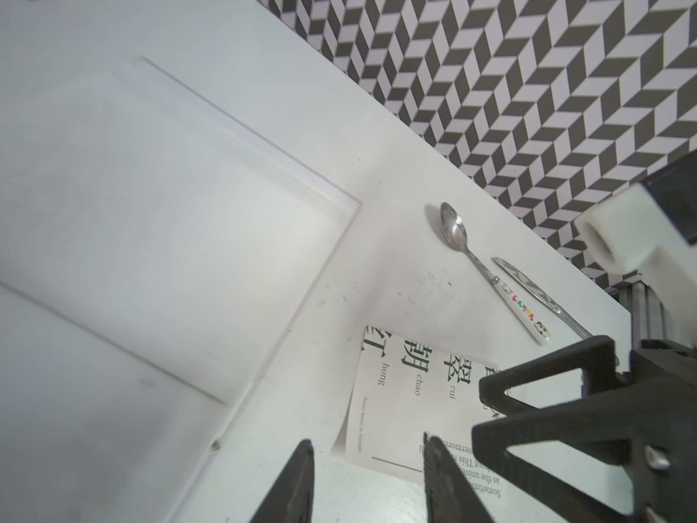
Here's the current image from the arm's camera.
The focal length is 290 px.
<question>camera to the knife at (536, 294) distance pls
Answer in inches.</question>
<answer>14.2 in</answer>
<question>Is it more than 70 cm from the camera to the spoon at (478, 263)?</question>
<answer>no</answer>
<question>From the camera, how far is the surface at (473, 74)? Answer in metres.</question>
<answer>0.414 m</answer>
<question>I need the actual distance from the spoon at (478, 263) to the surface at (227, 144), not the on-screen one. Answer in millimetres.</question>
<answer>294 mm</answer>
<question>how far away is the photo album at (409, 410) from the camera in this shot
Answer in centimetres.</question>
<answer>23.5 cm</answer>
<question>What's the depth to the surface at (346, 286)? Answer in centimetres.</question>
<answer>26.3 cm</answer>
